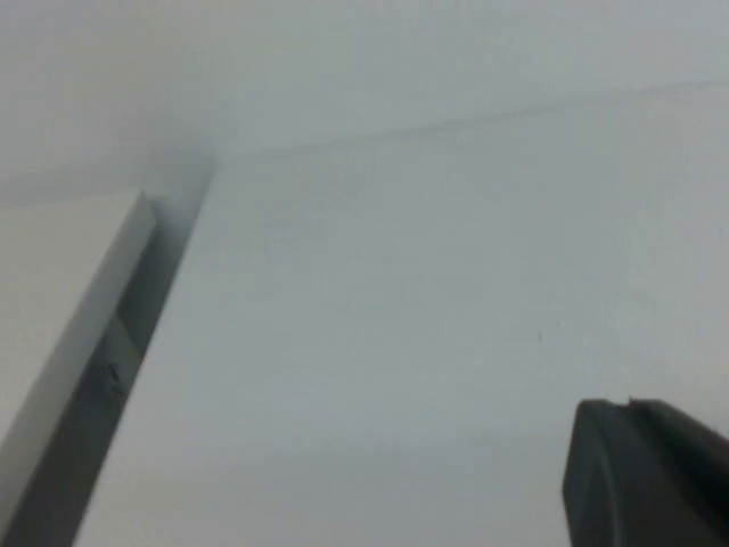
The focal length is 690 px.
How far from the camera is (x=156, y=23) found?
52.4 centimetres

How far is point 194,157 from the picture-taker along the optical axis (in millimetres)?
584

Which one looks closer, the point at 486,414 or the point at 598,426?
the point at 598,426

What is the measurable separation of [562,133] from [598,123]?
2.7 cm

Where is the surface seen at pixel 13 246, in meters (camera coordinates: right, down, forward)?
(-0.285, -0.027, 0.563)

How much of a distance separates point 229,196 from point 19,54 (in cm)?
19.5

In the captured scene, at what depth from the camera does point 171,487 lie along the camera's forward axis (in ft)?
1.081

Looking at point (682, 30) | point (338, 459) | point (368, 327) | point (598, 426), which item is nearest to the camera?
point (598, 426)

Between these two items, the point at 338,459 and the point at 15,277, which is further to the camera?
the point at 15,277

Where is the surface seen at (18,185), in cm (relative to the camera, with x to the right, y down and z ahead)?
(-30.5, -8.3, 61.2)

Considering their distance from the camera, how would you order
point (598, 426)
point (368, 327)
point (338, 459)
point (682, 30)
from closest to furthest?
point (598, 426) → point (338, 459) → point (368, 327) → point (682, 30)

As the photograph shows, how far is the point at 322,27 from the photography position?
1.703 feet

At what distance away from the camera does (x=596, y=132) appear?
0.495 meters

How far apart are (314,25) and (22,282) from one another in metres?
0.287

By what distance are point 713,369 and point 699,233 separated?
103mm

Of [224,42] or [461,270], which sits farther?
[224,42]

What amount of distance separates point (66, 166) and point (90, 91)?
7.6 centimetres

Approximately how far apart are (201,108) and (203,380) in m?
0.264

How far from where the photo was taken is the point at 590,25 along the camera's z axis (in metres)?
0.507

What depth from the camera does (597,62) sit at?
20.48 inches

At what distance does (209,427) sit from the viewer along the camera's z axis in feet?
1.164

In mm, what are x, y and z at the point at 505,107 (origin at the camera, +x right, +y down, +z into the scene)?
(108, -135, 543)

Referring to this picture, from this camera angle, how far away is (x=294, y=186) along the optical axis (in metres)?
0.539
